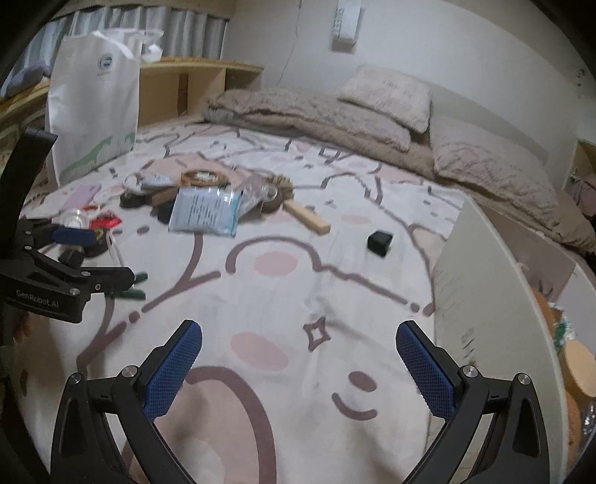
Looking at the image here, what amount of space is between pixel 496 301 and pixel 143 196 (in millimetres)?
464

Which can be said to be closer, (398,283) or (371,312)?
(371,312)

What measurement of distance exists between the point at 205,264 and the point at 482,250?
267 mm

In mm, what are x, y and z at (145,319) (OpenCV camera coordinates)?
(-136, 55, 164)

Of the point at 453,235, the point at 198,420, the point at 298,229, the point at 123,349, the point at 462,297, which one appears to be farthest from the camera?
the point at 298,229

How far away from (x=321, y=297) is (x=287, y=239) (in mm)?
97

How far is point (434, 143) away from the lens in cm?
70.9

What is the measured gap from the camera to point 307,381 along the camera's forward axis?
0.148 m

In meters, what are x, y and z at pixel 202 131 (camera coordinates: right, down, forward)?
(-0.342, -0.435, 0.665)

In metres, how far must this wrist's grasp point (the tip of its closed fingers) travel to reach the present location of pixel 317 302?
0.081

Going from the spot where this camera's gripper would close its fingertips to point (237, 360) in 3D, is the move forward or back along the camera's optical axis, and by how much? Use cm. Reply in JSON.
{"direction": "forward", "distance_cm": 2.5}

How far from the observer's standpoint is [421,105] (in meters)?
0.685

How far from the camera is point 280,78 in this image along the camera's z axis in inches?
39.32

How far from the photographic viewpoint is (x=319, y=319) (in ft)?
0.635

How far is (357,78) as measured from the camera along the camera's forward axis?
28.83 inches

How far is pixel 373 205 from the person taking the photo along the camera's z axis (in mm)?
395

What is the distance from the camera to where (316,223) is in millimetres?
300

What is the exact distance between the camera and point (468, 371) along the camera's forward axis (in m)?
0.060

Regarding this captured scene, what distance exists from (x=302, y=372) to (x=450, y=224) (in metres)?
0.424

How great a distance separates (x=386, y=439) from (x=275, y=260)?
204 millimetres

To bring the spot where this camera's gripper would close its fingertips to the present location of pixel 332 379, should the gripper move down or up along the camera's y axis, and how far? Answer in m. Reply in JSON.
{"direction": "down", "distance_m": 0.054}

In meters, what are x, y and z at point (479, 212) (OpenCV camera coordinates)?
(0.173, -0.043, 0.170)

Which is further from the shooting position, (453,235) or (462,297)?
(453,235)

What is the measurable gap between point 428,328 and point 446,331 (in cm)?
2.7

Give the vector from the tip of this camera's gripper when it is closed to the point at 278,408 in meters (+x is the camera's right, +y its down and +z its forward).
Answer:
(-0.015, 0.065, 0.000)

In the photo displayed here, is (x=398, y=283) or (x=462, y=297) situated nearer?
(x=462, y=297)

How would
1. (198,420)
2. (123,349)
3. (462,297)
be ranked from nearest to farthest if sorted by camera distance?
(198,420), (123,349), (462,297)
